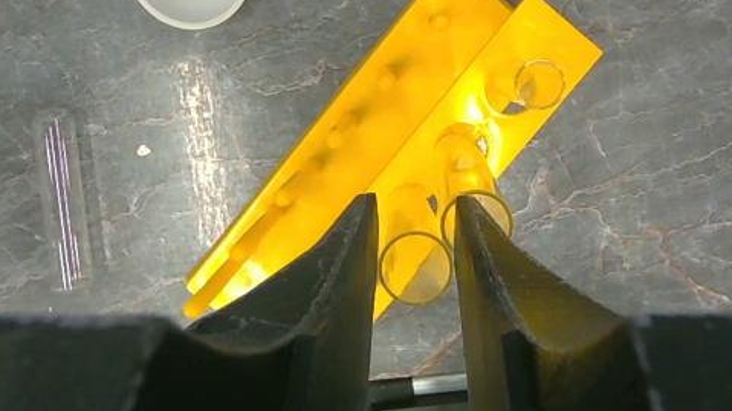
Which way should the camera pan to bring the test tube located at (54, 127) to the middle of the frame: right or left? Left.
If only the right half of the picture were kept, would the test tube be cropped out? Yes.
